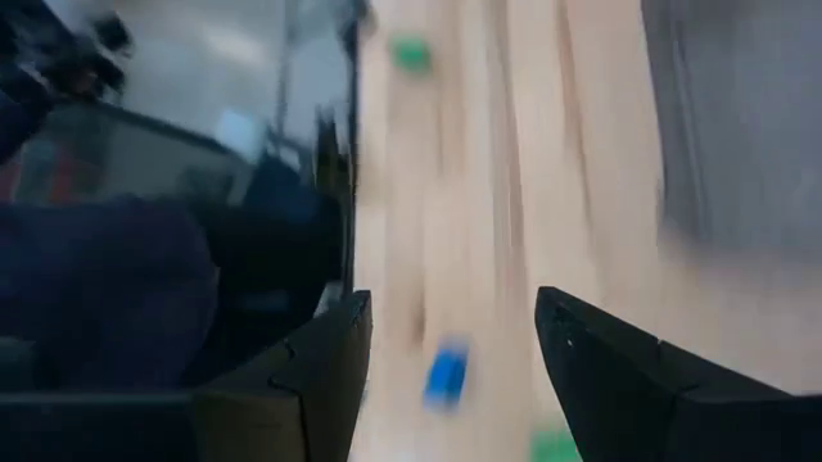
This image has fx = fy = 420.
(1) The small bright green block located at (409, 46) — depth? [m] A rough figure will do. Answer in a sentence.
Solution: The small bright green block located at (409, 46) sits 0.39 metres from the camera.
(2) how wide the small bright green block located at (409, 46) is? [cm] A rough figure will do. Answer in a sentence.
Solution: For the small bright green block located at (409, 46), the width is 4 centimetres.
